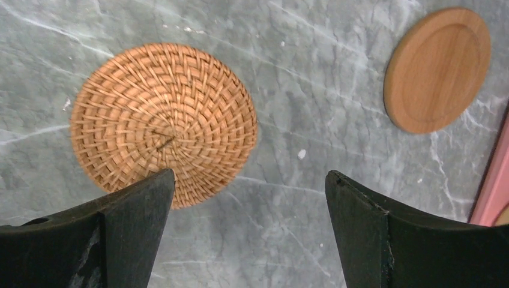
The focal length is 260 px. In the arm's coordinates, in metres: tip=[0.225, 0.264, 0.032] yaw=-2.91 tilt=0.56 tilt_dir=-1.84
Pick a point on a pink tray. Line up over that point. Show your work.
Pink tray: at (493, 196)
Spot straight below the gripper: (243, 163)
Error right in the image: about 0.279 m
Error up in the image: about -0.086 m
Image right, in the arm's axes = (cos(yaw), sin(yaw)) = (cos(-2.91), sin(-2.91)) = (-0.973, -0.230)
Image up, in the arm's axes = (-sin(yaw), cos(yaw)) = (0.230, -0.973)
Move = error right * image right + error up * image up = 0.279 * (-0.973, -0.230) + (-0.086) * (0.230, -0.973) = (-0.291, 0.020) m
New position = tip + move = (0.225, 0.264) + (-0.291, 0.020) = (-0.066, 0.284) m
Distance to move = sqrt((-0.291)^2 + 0.020^2) = 0.292 m
Lined up already (within 0.02 m)? 0.292 >= 0.02, so no
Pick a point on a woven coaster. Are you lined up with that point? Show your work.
Woven coaster: at (165, 115)
Spot straight below the gripper: (243, 163)
Error right in the image: about -0.041 m
Error up in the image: about 0.036 m
Image right, in the arm's axes = (cos(yaw), sin(yaw)) = (cos(-2.91), sin(-2.91)) = (-0.973, -0.230)
Image up, in the arm's axes = (-sin(yaw), cos(yaw)) = (0.230, -0.973)
Move = error right * image right + error up * image up = -0.041 * (-0.973, -0.230) + 0.036 * (0.230, -0.973) = (0.048, -0.026) m
New position = tip + move = (0.225, 0.264) + (0.048, -0.026) = (0.273, 0.238) m
Distance to move = sqrt(0.048^2 + (-0.026)^2) = 0.055 m
Lined up (within 0.02 m)? 0.055 >= 0.02, so no
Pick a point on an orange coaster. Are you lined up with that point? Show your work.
Orange coaster: at (437, 69)
Spot straight below the gripper: (243, 163)
Error right in the image: about 0.145 m
Error up in the image: about 0.052 m
Image right, in the arm's axes = (cos(yaw), sin(yaw)) = (cos(-2.91), sin(-2.91)) = (-0.973, -0.230)
Image up, in the arm's axes = (-sin(yaw), cos(yaw)) = (0.230, -0.973)
Move = error right * image right + error up * image up = 0.145 * (-0.973, -0.230) + 0.052 * (0.230, -0.973) = (-0.129, -0.084) m
New position = tip + move = (0.225, 0.264) + (-0.129, -0.084) = (0.096, 0.180) m
Distance to move = sqrt((-0.129)^2 + (-0.084)^2) = 0.154 m
Lined up (within 0.02 m)? 0.154 >= 0.02, so no
